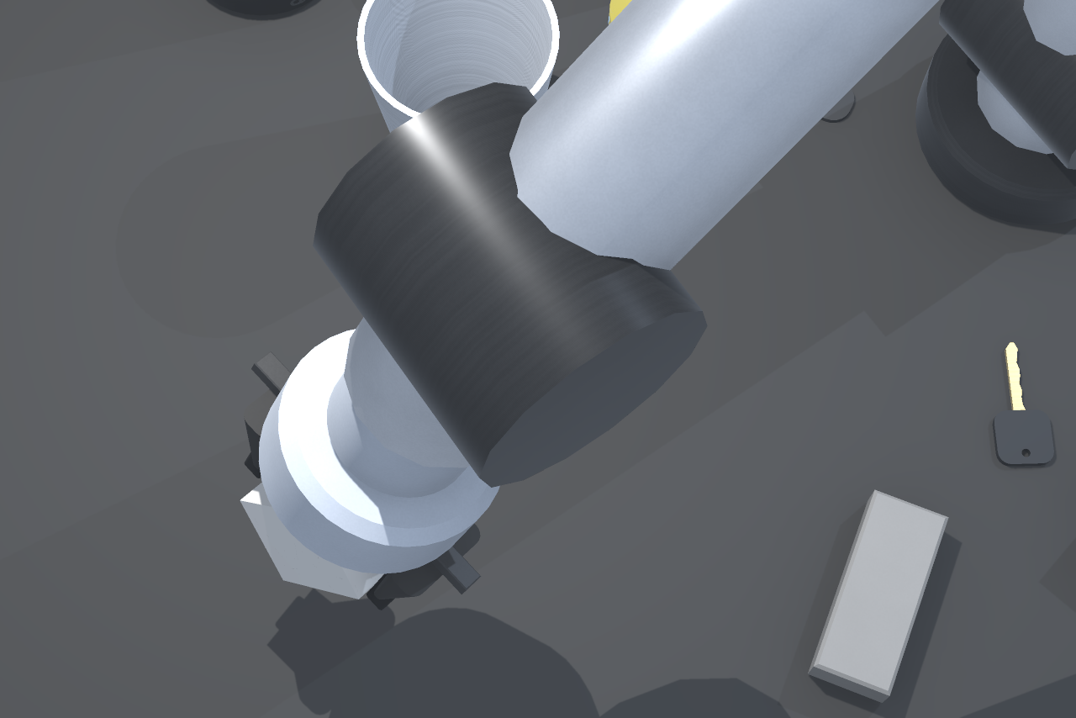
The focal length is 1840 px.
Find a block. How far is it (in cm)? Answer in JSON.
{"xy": [878, 596], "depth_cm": 80.0}
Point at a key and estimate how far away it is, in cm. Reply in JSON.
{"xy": [1020, 425], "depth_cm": 84.5}
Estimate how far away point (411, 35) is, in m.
0.842
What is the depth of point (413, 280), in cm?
52.3
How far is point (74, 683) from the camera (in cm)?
80.5
